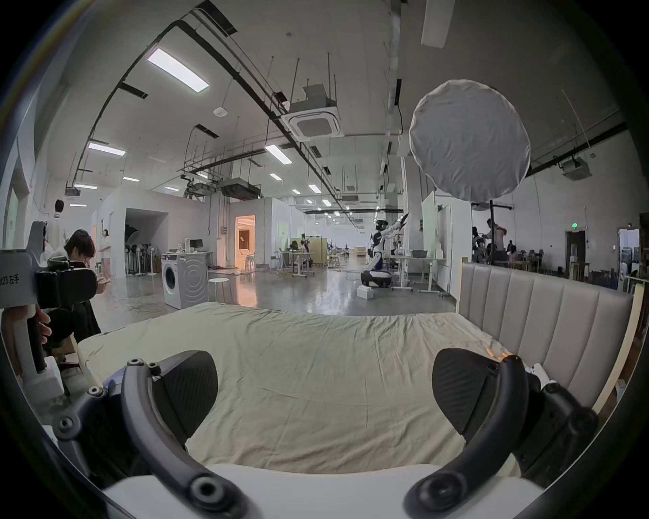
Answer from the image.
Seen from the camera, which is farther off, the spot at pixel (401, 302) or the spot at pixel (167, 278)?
the spot at pixel (401, 302)
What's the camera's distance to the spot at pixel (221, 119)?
around 4.61 metres
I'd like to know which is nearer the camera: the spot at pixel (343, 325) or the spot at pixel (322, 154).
the spot at pixel (343, 325)
